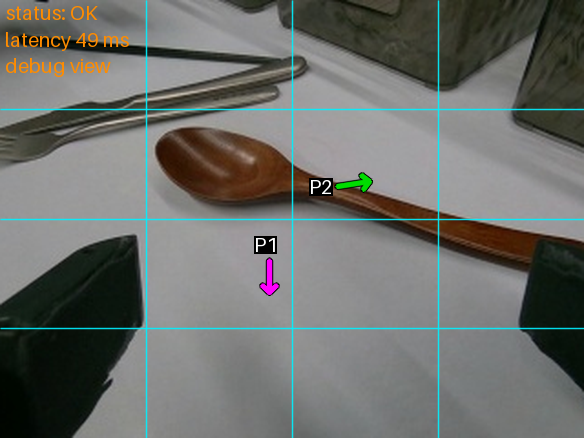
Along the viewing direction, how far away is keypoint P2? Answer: 17.5 centimetres
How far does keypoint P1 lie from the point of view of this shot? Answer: 14.6 centimetres
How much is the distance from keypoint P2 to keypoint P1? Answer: 6.8 centimetres
